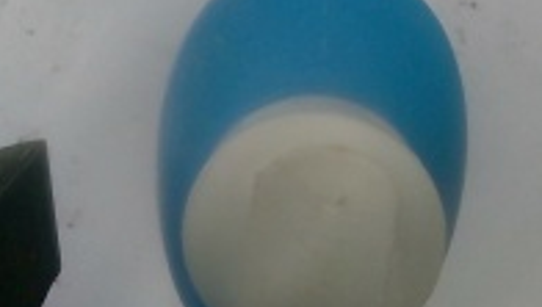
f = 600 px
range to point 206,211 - 3 inches
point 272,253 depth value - 3 inches
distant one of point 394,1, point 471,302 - point 471,302
